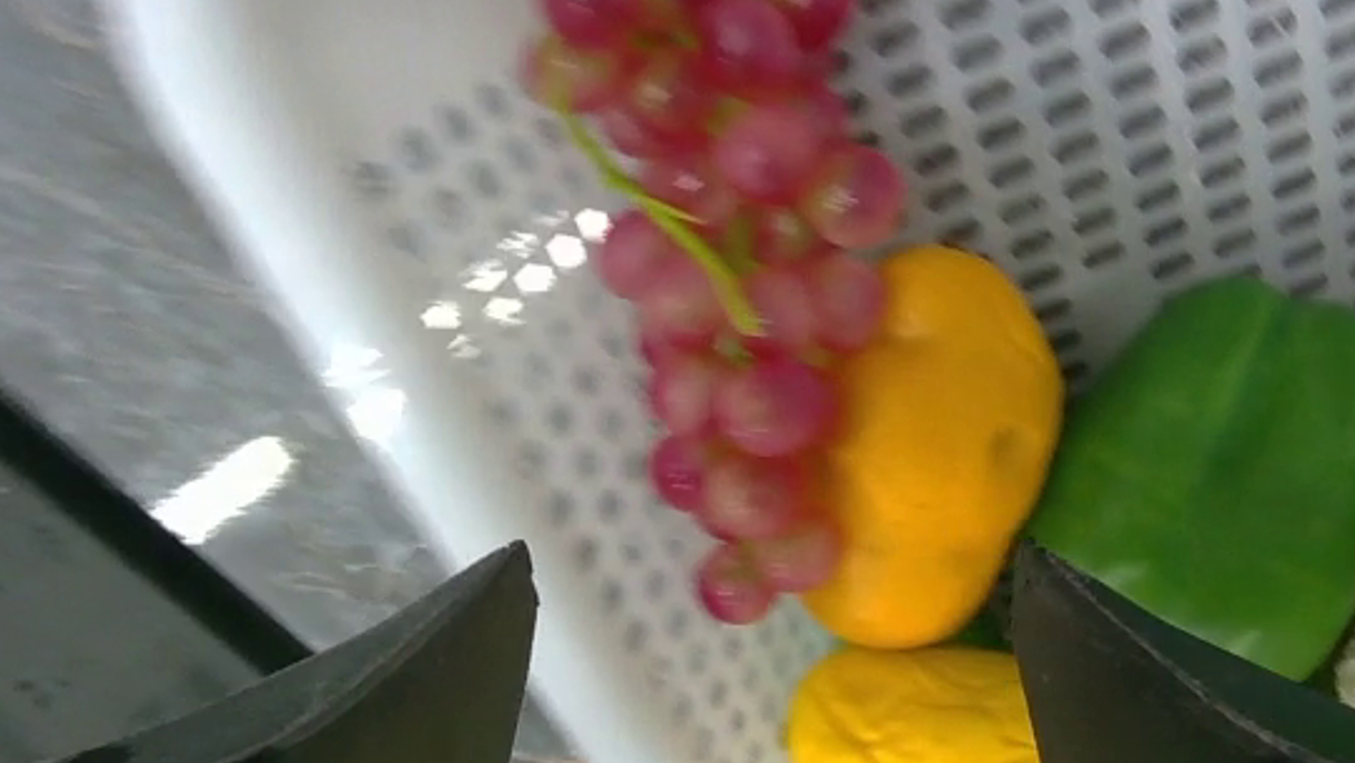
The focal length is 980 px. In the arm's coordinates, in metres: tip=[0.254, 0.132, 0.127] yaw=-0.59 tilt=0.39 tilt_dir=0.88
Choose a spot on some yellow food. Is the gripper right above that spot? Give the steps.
Yellow food: pixel (914, 754)
Where the gripper would land: (763, 468)
Offset right in the picture ≈ 0.031 m
Offset up in the picture ≈ -0.068 m
Picture right, in the arm's axes = (cos(yaw), sin(yaw)) = (cos(-0.59), sin(-0.59)) = (0.831, -0.556)
Picture up, in the arm's axes = (-sin(yaw), cos(yaw)) = (0.556, 0.831)
Move = offset right × picture right + offset up × picture up = 0.031 × (0.831, -0.556) + (-0.068) × (0.556, 0.831) = (-0.012, -0.074) m
New position = tip + move = (0.254, 0.132) + (-0.012, -0.074) = (0.242, 0.058) m
Length of the move = √((-0.012)² + (-0.074)²) = 0.075 m
Lined up (within 0.02 m)? 0.075 ≥ 0.02, so no
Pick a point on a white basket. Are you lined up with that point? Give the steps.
White basket: pixel (1158, 64)
Where the gripper would land: (763, 468)
Offset right in the picture ≈ 0.092 m
Offset up in the picture ≈ 0.062 m
Picture right, in the arm's axes = (cos(yaw), sin(yaw)) = (cos(-0.59), sin(-0.59)) = (0.831, -0.556)
Picture up, in the arm's axes = (-sin(yaw), cos(yaw)) = (0.556, 0.831)
Move = offset right × picture right + offset up × picture up = 0.092 × (0.831, -0.556) + 0.062 × (0.556, 0.831) = (0.111, 0.000) m
New position = tip + move = (0.254, 0.132) + (0.111, 0.000) = (0.365, 0.132) m
Length of the move = √(0.111² + 0.000²) = 0.111 m
Lined up (within 0.02 m)? 0.111 ≥ 0.02, so no
